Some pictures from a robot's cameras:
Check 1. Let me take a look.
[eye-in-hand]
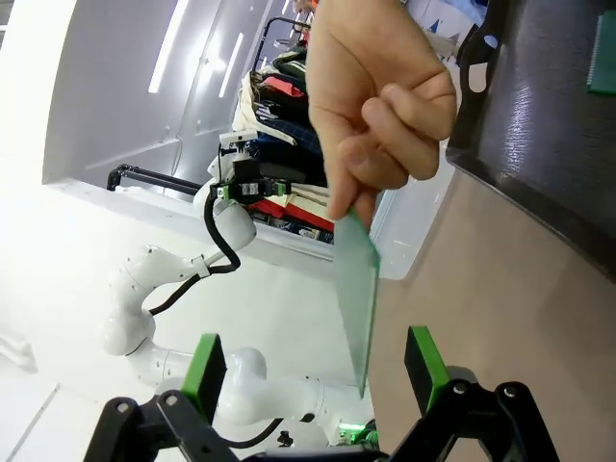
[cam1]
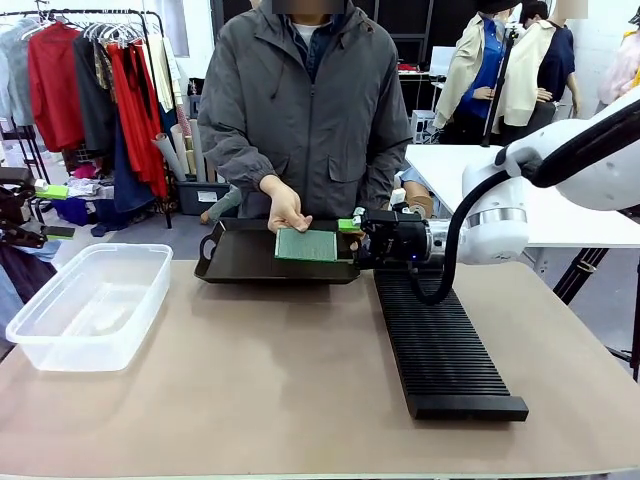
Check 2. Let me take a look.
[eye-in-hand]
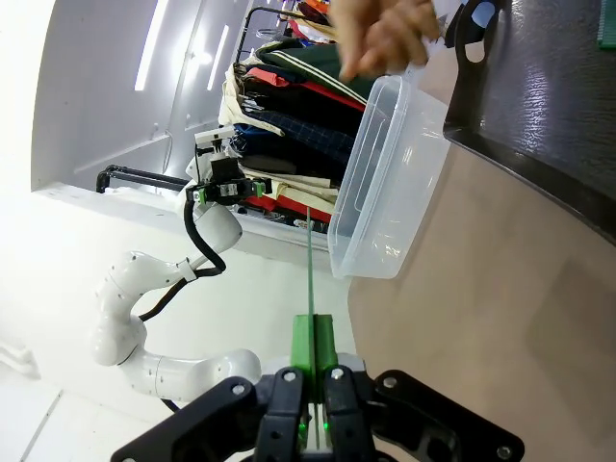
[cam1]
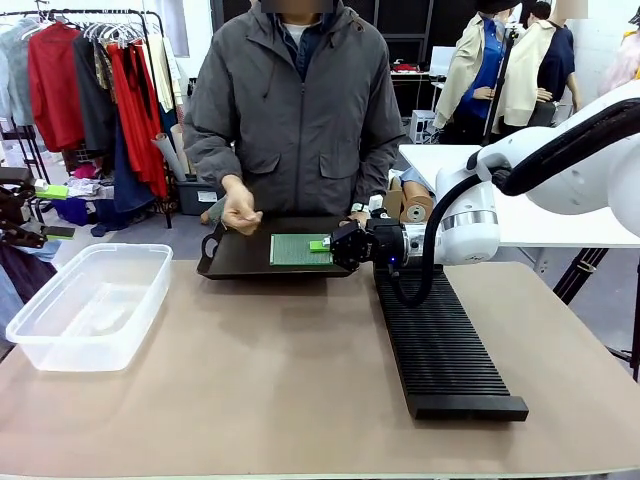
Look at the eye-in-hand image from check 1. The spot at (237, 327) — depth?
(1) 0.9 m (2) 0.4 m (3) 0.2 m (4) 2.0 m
4
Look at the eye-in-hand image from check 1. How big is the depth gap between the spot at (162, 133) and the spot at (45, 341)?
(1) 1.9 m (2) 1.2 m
2
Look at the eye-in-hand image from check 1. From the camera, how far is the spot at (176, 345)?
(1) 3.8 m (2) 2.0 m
2
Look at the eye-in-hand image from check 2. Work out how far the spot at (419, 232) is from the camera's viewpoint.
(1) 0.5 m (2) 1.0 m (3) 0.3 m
1
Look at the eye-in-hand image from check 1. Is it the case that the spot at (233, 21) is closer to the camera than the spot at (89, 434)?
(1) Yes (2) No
2
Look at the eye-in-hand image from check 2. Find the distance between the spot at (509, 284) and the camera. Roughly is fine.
0.3 m
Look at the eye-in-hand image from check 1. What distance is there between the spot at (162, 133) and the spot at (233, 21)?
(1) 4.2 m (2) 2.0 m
2
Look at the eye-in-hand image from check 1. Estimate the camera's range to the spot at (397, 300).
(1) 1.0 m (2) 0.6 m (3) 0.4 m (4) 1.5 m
2
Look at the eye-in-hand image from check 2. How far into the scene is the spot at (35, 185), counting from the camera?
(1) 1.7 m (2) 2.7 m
1
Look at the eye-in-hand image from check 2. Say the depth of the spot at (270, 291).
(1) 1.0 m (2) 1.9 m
2
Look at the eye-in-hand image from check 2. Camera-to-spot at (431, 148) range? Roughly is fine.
0.5 m
